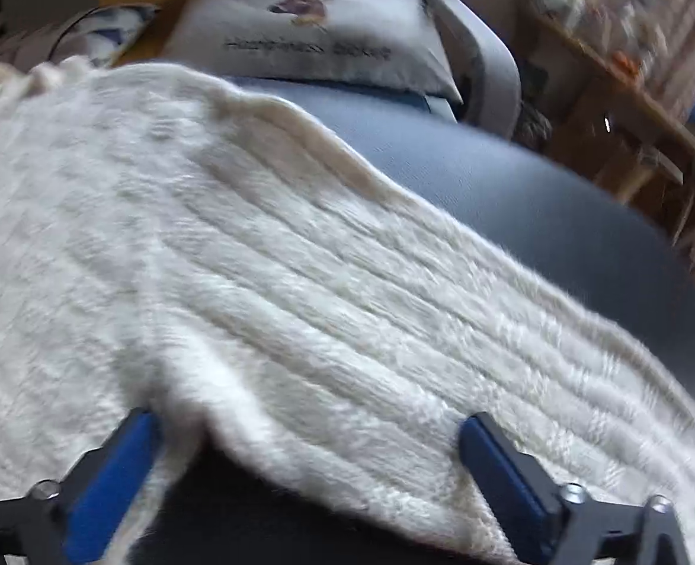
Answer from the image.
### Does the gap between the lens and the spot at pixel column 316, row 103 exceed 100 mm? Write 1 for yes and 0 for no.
1

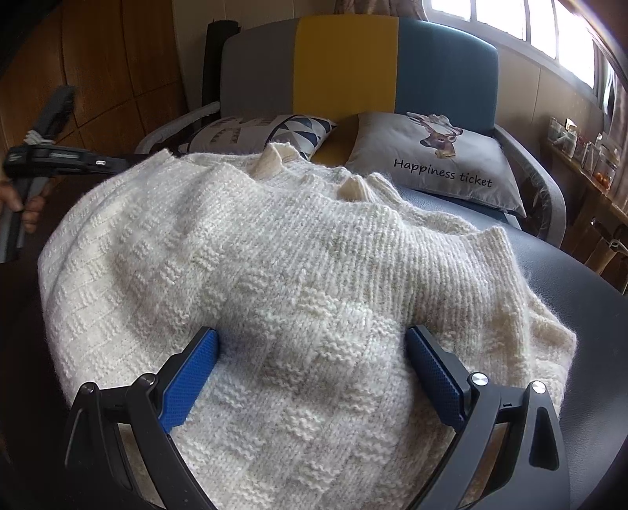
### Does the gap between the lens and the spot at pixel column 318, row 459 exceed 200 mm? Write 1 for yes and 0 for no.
0

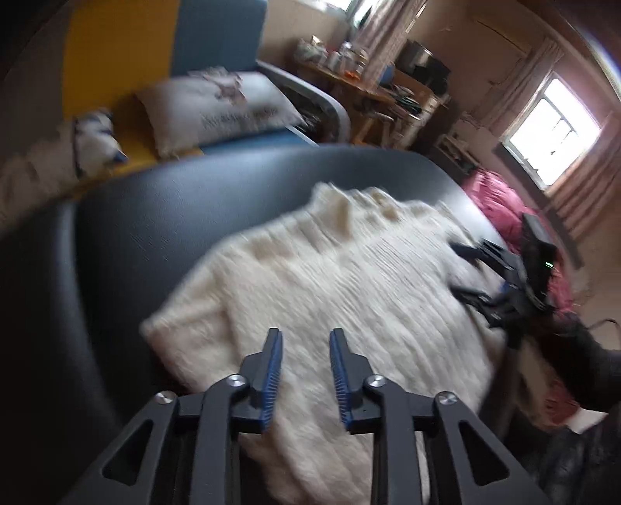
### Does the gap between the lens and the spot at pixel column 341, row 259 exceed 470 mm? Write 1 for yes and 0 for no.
0

